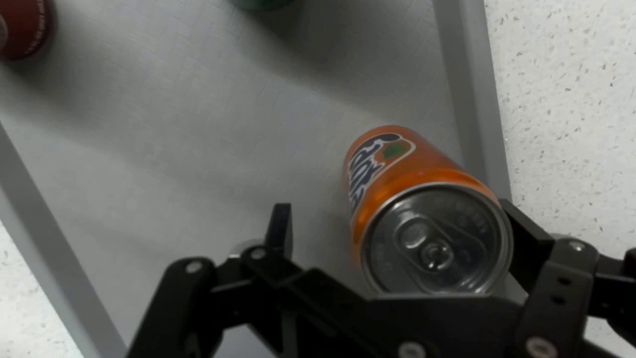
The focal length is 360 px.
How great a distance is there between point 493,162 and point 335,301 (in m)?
0.161

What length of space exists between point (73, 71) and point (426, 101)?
20.7 centimetres

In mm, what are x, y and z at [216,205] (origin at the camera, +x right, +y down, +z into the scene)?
(-68, 20, 236)

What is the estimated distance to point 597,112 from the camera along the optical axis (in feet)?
0.707

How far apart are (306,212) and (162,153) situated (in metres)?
0.097

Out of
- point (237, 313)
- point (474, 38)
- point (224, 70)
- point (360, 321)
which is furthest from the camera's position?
point (224, 70)

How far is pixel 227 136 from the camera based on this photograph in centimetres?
22.2

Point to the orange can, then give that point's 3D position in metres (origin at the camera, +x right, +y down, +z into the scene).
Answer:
[413, 166], at (0.034, -0.003, 0.135)

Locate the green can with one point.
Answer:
(262, 4)

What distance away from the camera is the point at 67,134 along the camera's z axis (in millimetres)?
223

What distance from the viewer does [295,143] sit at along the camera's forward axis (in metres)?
0.222

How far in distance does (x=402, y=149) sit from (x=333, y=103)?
0.232ft

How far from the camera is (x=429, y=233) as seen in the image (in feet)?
0.421

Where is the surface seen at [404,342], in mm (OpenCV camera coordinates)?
(16, 33, 71)

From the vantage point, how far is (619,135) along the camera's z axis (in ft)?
0.721

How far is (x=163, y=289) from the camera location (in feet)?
0.314

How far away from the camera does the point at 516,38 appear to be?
0.204 m

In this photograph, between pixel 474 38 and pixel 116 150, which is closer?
pixel 474 38

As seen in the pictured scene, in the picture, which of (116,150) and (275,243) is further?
(116,150)
